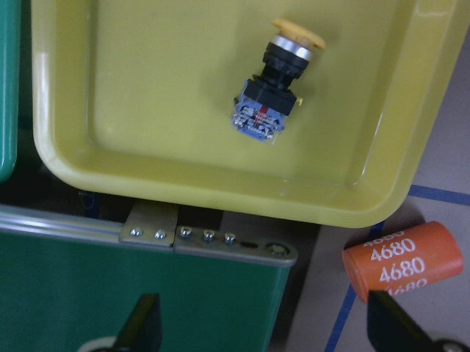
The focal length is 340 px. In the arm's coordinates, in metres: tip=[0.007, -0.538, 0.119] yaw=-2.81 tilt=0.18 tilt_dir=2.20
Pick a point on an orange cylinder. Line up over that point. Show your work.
Orange cylinder: pixel (416, 257)
Going straight down, the gripper lands at: (248, 232)
Offset right in the image ≈ 0.135 m
Offset up in the image ≈ -0.039 m
Image right, in the arm's axes = (cos(yaw), sin(yaw)) = (cos(-2.81), sin(-2.81)) = (-0.946, -0.326)
Image up, in the arm's axes = (-sin(yaw), cos(yaw)) = (0.326, -0.946)
Move = offset right · image right + offset up · image up = 0.135 · (-0.946, -0.326) + (-0.039) · (0.326, -0.946) = (-0.140, -0.007) m
Target = tip + move = (0.007, -0.538) + (-0.140, -0.007) = (-0.133, -0.545) m
Length of the move = √((-0.140)² + (-0.007)²) = 0.140 m
Already lined up (within 0.02 m)? 0.140 ≥ 0.02, so no
